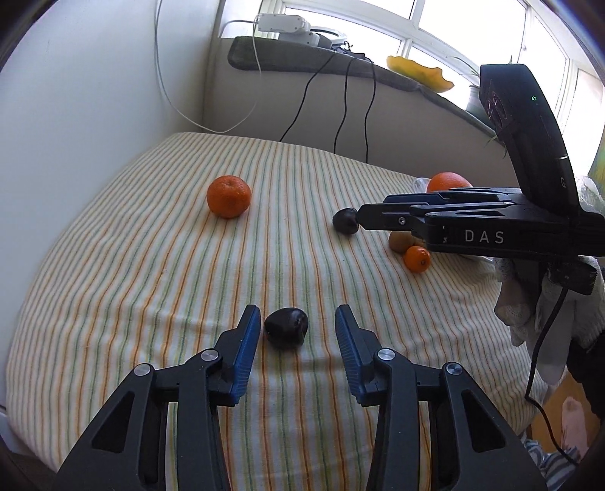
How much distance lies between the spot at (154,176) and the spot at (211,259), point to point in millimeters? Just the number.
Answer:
154
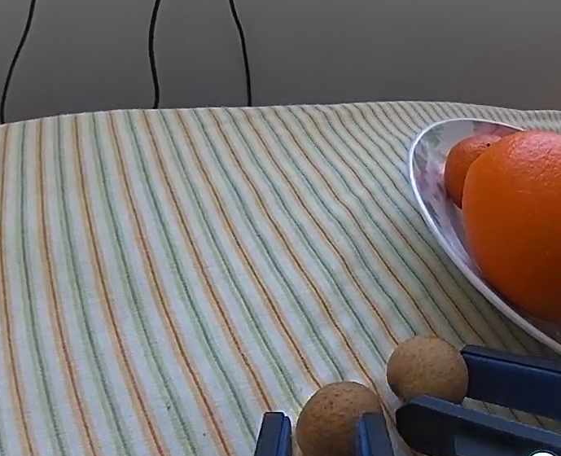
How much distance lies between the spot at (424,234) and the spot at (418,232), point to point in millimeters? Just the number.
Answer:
3
